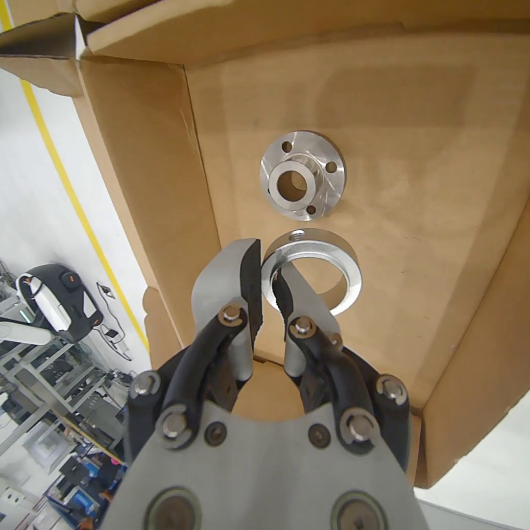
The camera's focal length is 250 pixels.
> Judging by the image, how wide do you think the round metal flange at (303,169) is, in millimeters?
Close to 54 millimeters.
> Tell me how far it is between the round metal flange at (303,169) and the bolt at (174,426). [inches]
5.0 inches
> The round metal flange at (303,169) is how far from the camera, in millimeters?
I'd estimate 135 millimeters.
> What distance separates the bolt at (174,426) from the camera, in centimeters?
5.8 centimeters.
